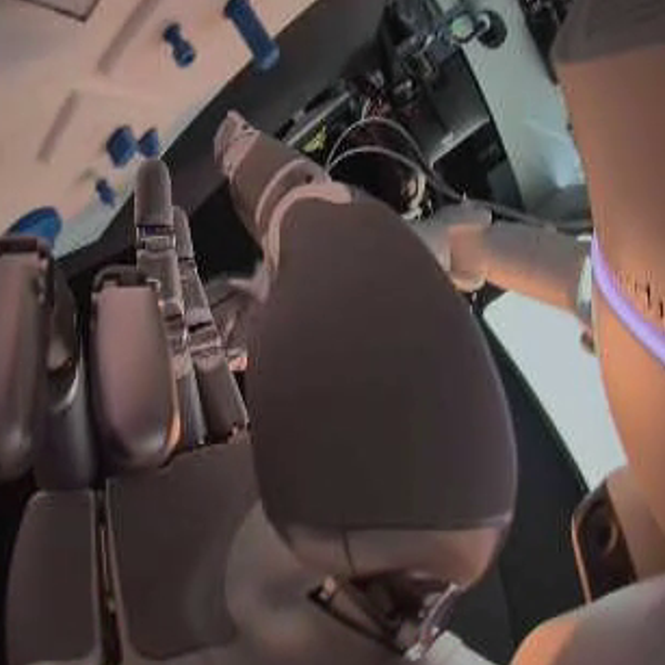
<question>What's the depth of point 215,79 in this frame? Reply in plain English.</question>
<answer>Its depth is about 21 centimetres.</answer>
<question>Tell me which of point 336,35 and point 189,111 is more distant from the lens. Reply in plain English.</question>
<answer>I think point 336,35.</answer>
<question>I'm trying to figure out if point 328,57 or point 356,50 is closer to the camera. Which? Reply in plain English.</question>
<answer>Point 328,57 is nearer the lens.</answer>
<question>Estimate how far from the lens point 219,53 is. Reply in plain English.</question>
<answer>The camera is 17 centimetres from point 219,53.</answer>
<question>How far do you reckon point 356,50 is from point 189,111? Reply in plain English.</question>
<answer>It's about 40 centimetres.</answer>
